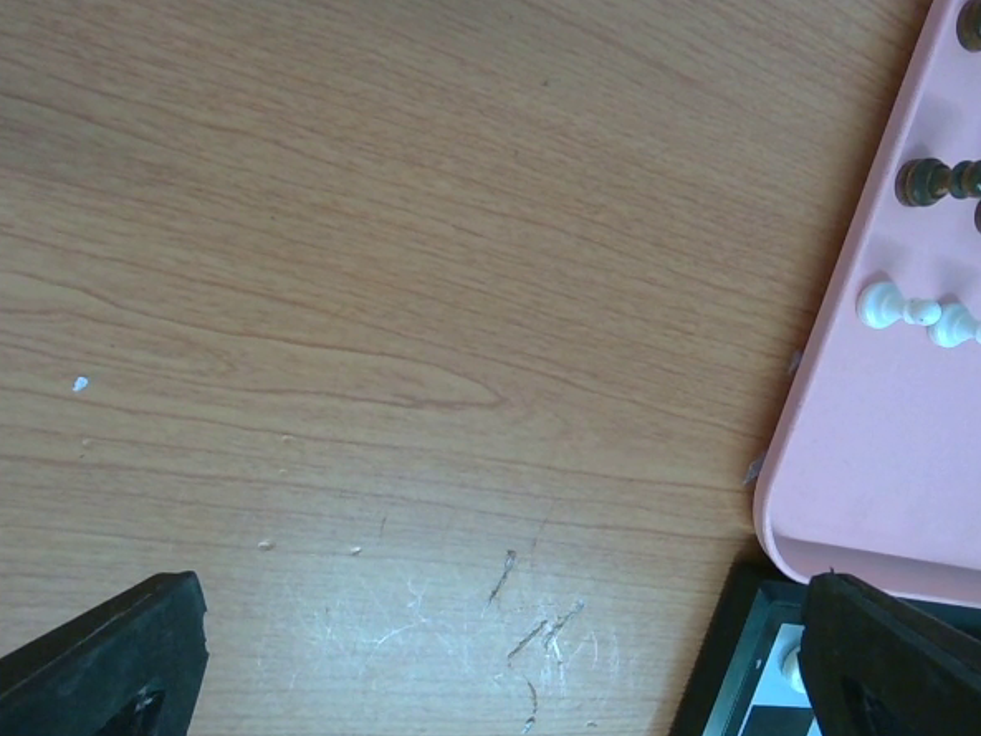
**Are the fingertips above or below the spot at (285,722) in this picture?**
above

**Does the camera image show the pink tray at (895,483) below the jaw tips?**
no

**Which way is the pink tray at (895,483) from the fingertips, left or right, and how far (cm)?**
14.9 cm right

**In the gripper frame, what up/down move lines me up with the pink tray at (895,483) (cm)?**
6.6 cm down

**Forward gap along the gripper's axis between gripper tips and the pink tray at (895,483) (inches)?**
5.2 in

